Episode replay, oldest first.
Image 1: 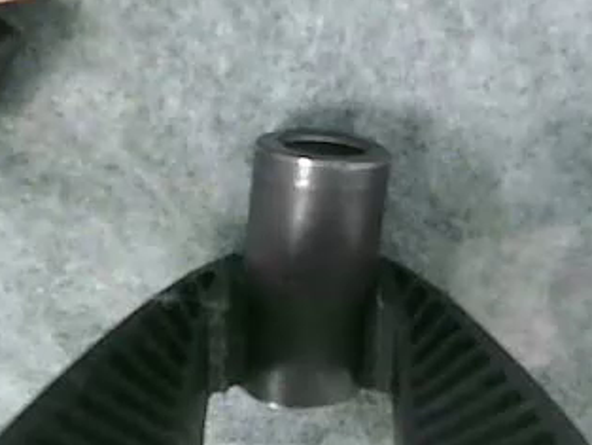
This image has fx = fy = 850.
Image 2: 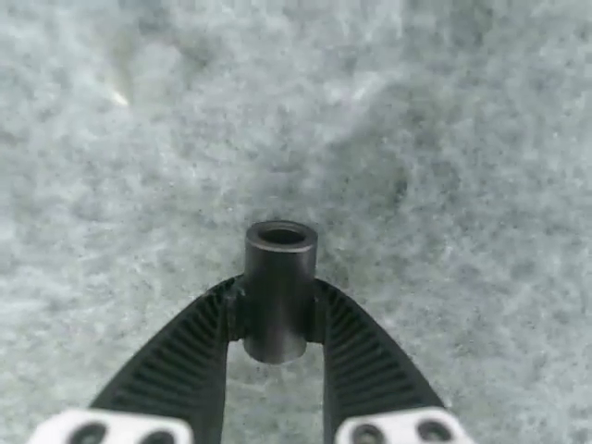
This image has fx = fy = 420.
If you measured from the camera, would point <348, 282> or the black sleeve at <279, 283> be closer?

the black sleeve at <279, 283>

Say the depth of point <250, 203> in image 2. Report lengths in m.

0.122m

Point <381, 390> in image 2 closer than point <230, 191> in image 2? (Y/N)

Y

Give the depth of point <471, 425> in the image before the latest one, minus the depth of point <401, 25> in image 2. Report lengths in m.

-0.020m

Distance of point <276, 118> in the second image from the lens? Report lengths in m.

0.117m

